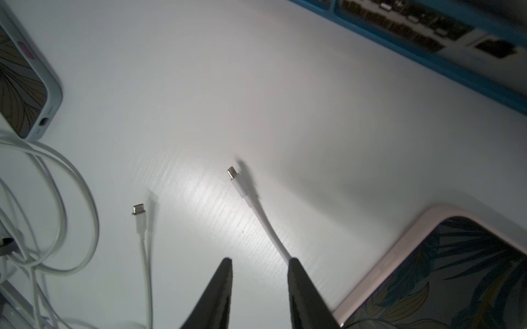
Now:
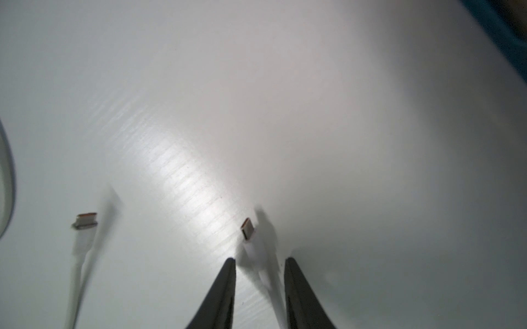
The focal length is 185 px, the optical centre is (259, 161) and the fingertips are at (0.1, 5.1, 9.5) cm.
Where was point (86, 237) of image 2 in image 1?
[141, 220]
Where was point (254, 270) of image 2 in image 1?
[241, 196]
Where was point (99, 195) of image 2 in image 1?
[142, 196]
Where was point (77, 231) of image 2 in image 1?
[135, 216]
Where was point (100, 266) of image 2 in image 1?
[155, 243]
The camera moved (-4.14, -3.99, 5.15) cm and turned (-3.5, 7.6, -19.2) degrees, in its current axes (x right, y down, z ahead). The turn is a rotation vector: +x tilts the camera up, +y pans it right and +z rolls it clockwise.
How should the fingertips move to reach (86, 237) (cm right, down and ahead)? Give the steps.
In image 1: (141, 220)
Lens distortion: small
With the camera's turn undone = (141, 220) rotated by (3.5, -7.6, 19.2) degrees = (92, 164)
Shift in y = 164 − 237 = -73 px
Pixels from centre = 164 − 161 = 3 px
Depth = (focal length × move down − pixels from centre × move ahead) ÷ shift = (185 × (-3.99) − 3 × 5.15) ÷ (-73) = (-738.15 − 15.45) ÷ (-73) = -753.6 ÷ (-73) = 10.3 cm
Right of the camera ≈ -9.6 cm
Down from the camera ≈ 3.9 cm
From the fingertips = (right, down, depth) − fingertips = (-9.6, 3.9, 10.3) − (0.1, 5.1, 9.5) = (-9.7, -1.2, 0.8) cm
Between the fingers? no
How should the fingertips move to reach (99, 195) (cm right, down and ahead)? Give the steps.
In image 1: (142, 196)
Lens distortion: small
With the camera's turn undone = (142, 196) rotated by (3.5, -7.6, 19.2) degrees = (101, 139)
Shift in y = 139 − 195 = -56 px
Pixels from centre = 139 − 161 = -22 px
Depth = (focal length × move down − pixels from centre × move ahead) ÷ shift = (185 × (-3.99) − (-22) × 5.15) ÷ (-56) = (-738.15 − (-113.3)) ÷ (-56) = -624.85 ÷ (-56) = 11.2 cm
Right of the camera ≈ -9.7 cm
Down from the camera ≈ 1.9 cm
From the fingertips = (right, down, depth) − fingertips = (-9.7, 1.9, 11.2) − (0.1, 5.1, 9.5) = (-9.8, -3.2, 1.7) cm
Between the fingers? no
